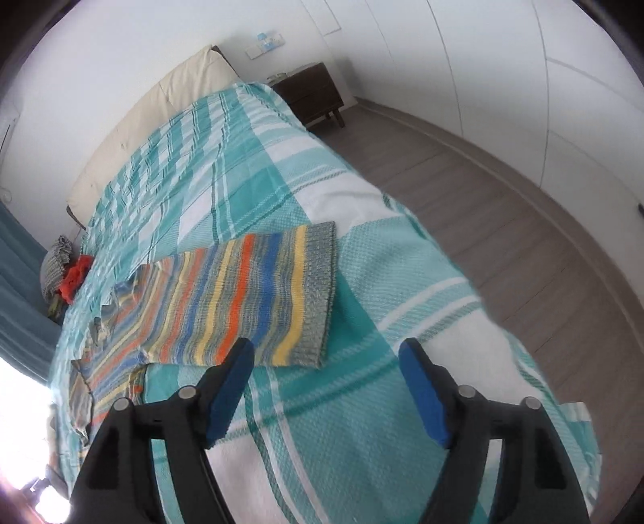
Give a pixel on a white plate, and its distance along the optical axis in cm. This photo doesn't show any white plate.
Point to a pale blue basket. I can't find the pale blue basket in this picture.
